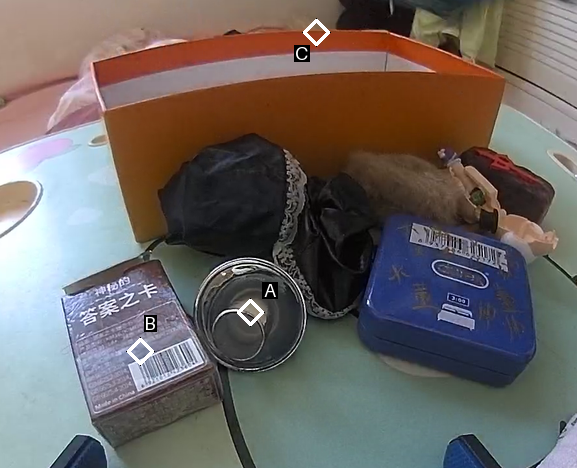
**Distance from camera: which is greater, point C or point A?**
point C

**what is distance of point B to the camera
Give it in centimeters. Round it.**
It's 11 cm away.

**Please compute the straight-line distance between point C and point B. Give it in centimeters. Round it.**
Roughly 27 cm in a straight line.

